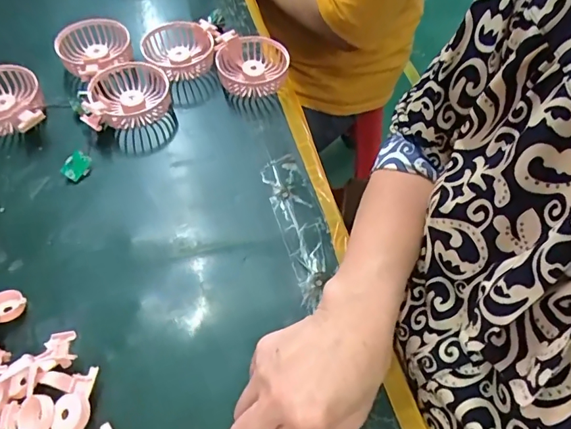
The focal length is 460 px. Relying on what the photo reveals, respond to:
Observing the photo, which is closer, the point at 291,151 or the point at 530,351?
the point at 530,351

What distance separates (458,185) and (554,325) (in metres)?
0.106

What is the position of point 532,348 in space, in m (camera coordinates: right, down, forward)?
(0.141, 0.076, 0.261)

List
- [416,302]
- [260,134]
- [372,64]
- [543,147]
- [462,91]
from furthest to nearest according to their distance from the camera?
[372,64] → [260,134] → [416,302] → [462,91] → [543,147]

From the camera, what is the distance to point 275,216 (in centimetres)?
47.3

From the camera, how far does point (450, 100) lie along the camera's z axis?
1.140 ft

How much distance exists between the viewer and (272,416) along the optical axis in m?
0.288

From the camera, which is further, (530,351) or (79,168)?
(79,168)

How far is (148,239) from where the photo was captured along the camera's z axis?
44.6 cm

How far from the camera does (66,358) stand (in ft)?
1.189

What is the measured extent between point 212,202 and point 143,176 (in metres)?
0.085

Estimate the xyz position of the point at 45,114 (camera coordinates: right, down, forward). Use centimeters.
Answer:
(-26.7, -11.2, 51.0)

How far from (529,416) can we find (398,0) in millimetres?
551

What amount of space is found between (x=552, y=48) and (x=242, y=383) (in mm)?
320

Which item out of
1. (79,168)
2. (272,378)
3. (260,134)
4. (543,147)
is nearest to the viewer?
(543,147)

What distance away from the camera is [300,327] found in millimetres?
324

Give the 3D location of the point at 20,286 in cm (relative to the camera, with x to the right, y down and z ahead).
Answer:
(-23.8, 6.5, 41.3)

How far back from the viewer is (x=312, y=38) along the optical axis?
0.787 metres

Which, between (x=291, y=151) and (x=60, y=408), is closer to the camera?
(x=60, y=408)

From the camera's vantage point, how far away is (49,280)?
0.421 m

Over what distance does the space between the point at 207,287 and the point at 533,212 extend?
0.277m

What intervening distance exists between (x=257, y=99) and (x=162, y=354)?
12.60 inches

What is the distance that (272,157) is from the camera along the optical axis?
20.17 inches
